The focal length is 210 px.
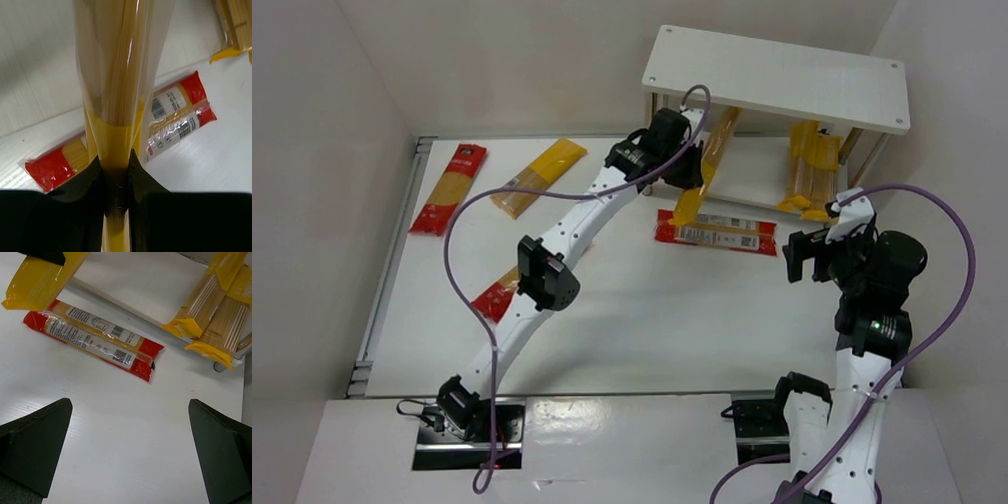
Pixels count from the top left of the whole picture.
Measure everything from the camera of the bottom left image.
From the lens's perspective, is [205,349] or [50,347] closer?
[205,349]

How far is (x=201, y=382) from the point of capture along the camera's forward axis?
440 mm

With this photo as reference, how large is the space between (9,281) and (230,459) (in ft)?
1.883

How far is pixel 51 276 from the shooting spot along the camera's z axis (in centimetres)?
31.5

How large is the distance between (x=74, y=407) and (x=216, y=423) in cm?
34.0

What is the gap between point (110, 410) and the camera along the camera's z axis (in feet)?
1.331

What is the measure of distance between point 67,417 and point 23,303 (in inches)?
9.83

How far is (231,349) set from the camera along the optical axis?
0.358 m

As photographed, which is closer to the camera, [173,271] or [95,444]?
[95,444]

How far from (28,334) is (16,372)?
0.086 meters

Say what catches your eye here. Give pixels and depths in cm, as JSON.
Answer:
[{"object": "shelf", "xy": [127, 289], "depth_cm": 42.2}]

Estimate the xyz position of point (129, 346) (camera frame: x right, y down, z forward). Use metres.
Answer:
(0.009, -0.064, 0.424)

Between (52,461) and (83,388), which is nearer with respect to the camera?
(52,461)

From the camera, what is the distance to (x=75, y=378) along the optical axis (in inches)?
16.61

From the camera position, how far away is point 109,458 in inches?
14.82

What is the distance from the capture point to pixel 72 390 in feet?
1.356

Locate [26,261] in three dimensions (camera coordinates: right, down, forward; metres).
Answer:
(-0.141, -0.165, 0.296)

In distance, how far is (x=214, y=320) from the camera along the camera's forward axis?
0.378 meters
